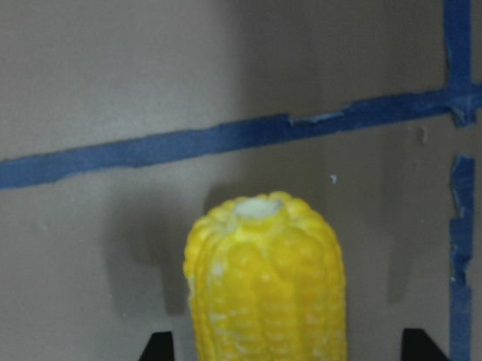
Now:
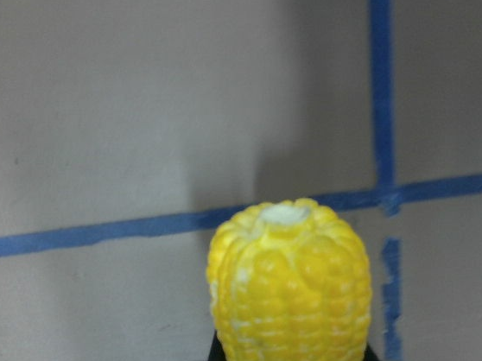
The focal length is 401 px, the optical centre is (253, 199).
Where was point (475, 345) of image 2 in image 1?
out of view
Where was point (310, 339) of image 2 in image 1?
moved
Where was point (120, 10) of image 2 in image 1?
out of view
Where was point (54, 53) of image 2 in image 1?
out of view
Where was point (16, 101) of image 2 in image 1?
out of view
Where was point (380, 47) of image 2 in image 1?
out of view
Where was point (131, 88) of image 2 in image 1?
out of view
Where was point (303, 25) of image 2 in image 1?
out of view
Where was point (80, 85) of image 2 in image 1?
out of view
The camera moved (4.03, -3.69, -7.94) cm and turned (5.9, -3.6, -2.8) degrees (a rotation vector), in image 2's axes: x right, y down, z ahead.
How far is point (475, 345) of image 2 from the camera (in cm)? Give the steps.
In image 1: out of view, so can't triangulate
Depth by eye ≈ 23.6 cm
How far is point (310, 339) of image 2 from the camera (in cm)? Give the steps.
In image 1: it moved, so can't triangulate
Depth by eye ≈ 12.3 cm
